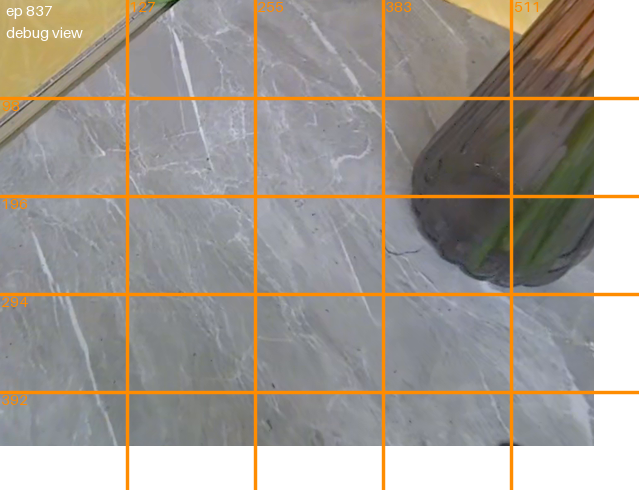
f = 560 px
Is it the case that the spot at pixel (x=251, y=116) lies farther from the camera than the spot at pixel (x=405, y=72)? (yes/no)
no

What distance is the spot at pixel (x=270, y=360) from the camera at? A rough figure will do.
~29 cm

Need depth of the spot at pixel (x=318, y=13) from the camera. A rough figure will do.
~47 cm

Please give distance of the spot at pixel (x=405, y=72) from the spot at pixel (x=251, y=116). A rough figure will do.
~14 cm

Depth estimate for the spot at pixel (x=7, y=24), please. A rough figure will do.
~34 cm

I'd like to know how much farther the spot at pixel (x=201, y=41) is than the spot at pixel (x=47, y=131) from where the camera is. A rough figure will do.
~9 cm

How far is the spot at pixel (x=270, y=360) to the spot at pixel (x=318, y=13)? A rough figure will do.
~30 cm

